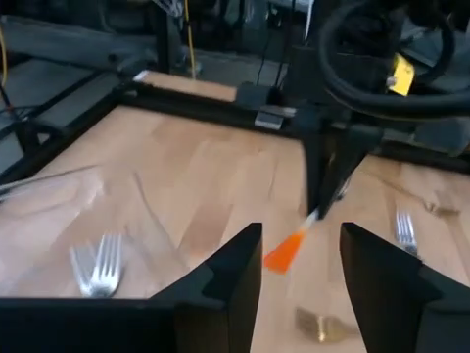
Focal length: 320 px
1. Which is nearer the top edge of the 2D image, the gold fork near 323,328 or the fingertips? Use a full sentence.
The fingertips are nearer the top of the 2D image than the gold fork near 323,328.
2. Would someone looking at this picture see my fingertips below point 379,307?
No.
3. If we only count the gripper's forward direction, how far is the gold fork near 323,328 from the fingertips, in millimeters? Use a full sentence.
Looking down the gripper's axis, the fingertips are behind the gold fork near 323,328 by 162 mm.
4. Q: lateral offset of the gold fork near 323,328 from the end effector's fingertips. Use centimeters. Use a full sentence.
Measured sideways from the fingers, the position of the gold fork near 323,328 is 4.4 cm right.
